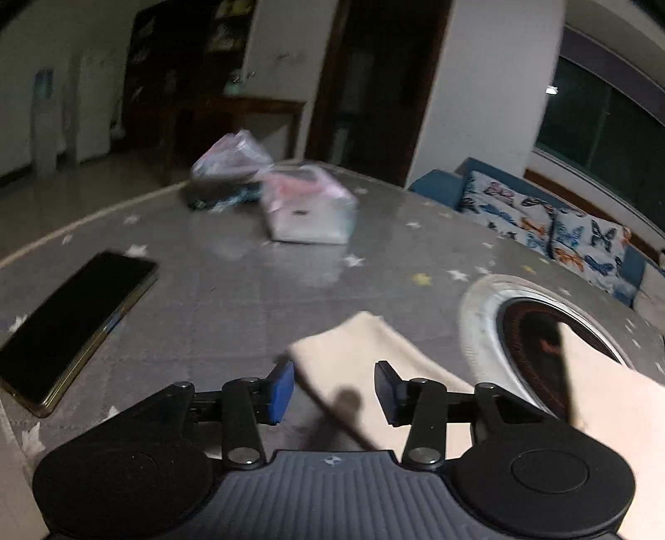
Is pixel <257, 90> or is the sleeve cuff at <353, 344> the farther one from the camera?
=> pixel <257, 90>
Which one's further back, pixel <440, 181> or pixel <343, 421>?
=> pixel <440, 181>
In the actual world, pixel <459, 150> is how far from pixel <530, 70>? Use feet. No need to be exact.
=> 3
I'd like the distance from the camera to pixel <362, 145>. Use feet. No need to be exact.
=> 11
